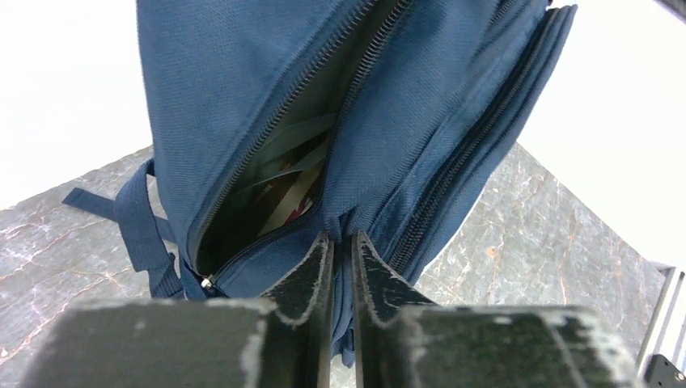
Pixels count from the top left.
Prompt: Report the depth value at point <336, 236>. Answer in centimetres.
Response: 14.2

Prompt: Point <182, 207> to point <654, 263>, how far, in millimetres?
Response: 830

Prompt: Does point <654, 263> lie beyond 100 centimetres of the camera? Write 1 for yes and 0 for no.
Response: 0

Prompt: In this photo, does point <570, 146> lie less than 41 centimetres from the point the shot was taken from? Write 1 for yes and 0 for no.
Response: 0

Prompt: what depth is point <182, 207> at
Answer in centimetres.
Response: 14.8

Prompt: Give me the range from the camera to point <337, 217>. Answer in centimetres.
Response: 13.9

